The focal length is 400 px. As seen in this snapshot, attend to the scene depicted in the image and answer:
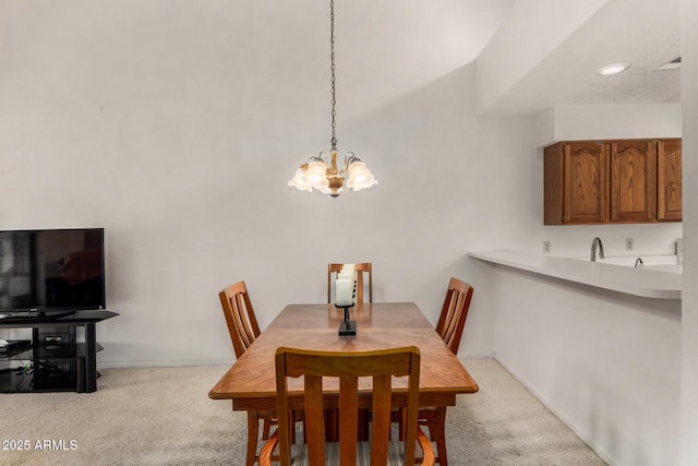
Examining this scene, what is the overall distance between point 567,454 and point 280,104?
3428 mm

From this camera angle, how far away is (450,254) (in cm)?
382

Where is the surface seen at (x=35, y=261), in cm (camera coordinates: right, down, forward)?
(-265, 24, 338)

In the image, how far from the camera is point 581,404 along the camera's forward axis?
2395mm

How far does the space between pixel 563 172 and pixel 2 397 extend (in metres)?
4.91

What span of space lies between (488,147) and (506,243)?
93 centimetres

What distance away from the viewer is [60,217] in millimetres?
3705

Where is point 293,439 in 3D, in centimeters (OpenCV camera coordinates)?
(-31, 115, 223)

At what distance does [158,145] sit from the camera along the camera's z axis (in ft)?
12.2

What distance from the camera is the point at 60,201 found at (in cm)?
370

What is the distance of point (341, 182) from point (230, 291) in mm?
890

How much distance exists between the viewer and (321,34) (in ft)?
12.3

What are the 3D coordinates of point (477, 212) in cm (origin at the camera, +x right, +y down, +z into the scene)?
(122, -20, 382)

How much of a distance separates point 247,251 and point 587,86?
10.3ft

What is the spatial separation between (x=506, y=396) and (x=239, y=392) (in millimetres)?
2328

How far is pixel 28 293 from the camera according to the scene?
3375 mm

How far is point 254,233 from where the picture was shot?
3768 millimetres

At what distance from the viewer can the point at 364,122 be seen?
12.4ft
